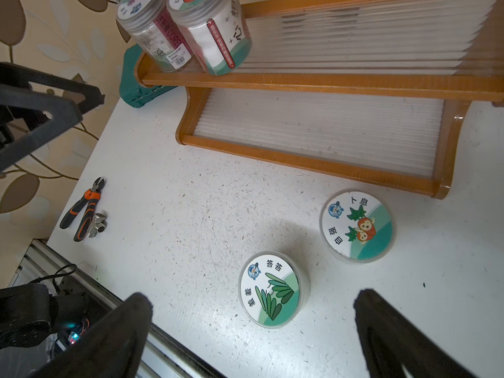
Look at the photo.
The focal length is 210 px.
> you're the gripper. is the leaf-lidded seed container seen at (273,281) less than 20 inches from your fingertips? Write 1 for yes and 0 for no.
1
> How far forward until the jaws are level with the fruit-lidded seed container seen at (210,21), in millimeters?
Roughly 234 millimeters.
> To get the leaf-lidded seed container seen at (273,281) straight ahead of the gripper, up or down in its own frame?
You'd move down.
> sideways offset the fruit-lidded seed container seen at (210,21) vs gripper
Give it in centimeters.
Looks like 4.6 centimeters to the left.
